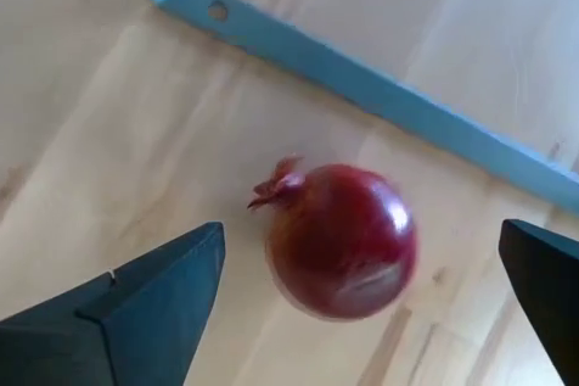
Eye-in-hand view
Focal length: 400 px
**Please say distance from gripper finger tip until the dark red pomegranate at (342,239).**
The fingertips are 0.3 inches from the dark red pomegranate at (342,239).

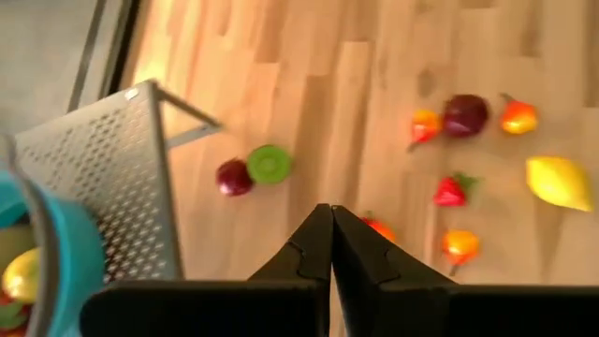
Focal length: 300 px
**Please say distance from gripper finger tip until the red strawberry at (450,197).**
The fingertips are 9.7 inches from the red strawberry at (450,197).

